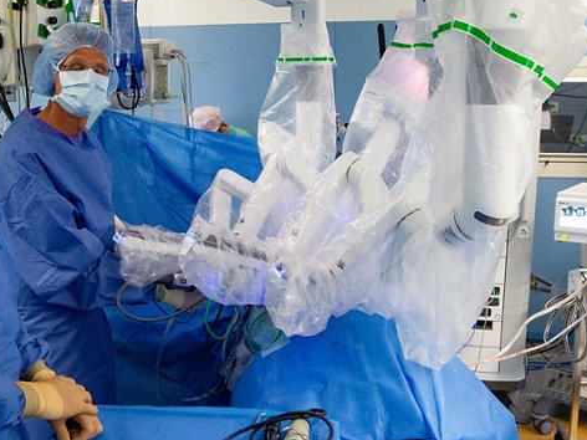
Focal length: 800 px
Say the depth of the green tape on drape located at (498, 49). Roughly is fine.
It's roughly 131 cm from the lens.
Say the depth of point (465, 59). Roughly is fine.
It's roughly 135 cm from the lens.
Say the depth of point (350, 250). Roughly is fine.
It's roughly 175 cm from the lens.
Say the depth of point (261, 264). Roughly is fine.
It's roughly 185 cm from the lens.
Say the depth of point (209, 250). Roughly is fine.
It's roughly 194 cm from the lens.
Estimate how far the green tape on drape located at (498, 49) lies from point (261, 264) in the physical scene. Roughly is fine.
My estimate is 76 cm.
